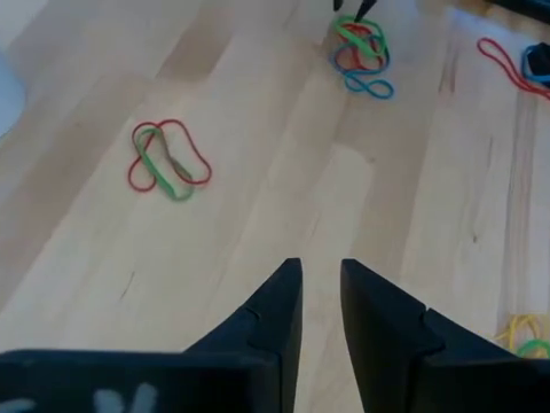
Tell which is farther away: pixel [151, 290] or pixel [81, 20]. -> pixel [81, 20]
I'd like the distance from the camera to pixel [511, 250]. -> approx. 35 centimeters
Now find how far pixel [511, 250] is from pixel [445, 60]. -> approx. 23 centimeters
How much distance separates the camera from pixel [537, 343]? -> approx. 32 centimeters
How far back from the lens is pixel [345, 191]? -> approx. 35 centimeters
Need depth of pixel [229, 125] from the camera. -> approx. 36 centimeters
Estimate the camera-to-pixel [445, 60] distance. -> approx. 44 centimeters
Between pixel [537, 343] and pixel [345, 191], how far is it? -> approx. 21 centimeters
